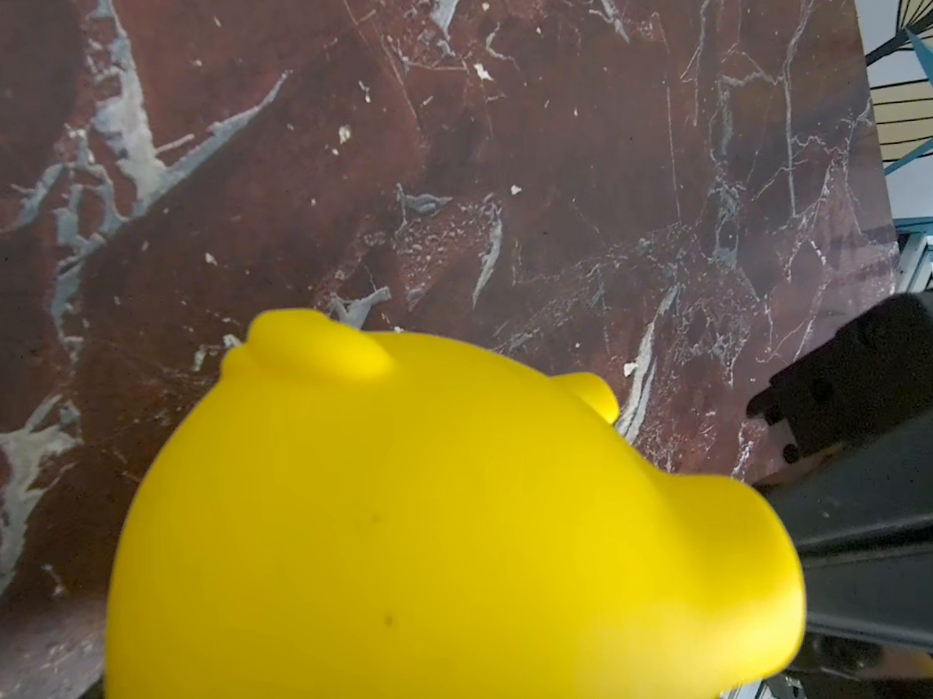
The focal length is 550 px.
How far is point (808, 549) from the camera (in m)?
0.10
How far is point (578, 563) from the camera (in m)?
0.07
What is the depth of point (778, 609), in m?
0.08
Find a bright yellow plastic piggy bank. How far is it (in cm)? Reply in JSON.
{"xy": [439, 620], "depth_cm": 6.7}
